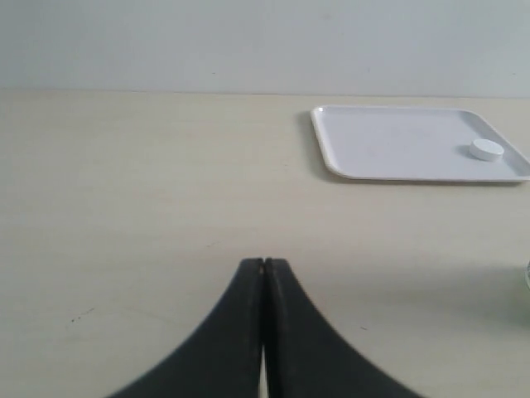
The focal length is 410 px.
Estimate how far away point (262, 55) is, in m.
0.637
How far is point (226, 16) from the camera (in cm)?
59.9
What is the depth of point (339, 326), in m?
0.311
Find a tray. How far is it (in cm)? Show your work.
Pixel: (368, 143)
Endpoints: (319, 141), (513, 146)
Apparent size = √((513 - 319)² + (146 - 141)²) = 194 px
Actual size ≈ 26.1 cm
Depth = focal length · actual size / apparent size = 410 · 26.1 / 194 = 55.2 cm
